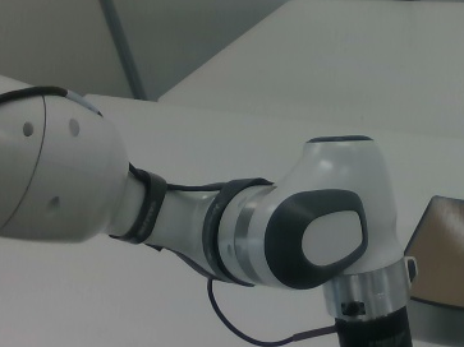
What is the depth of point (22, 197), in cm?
51.4
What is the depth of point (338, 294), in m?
0.759
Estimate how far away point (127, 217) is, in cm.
68.2
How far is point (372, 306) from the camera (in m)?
0.752
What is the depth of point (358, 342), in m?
0.768
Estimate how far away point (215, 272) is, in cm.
75.3
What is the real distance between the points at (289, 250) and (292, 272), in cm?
2.1
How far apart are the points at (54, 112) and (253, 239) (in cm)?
21.7
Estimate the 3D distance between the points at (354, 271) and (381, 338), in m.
0.076
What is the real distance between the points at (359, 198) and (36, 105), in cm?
31.4
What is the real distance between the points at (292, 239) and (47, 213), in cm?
21.4
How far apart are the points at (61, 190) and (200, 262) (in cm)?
24.6
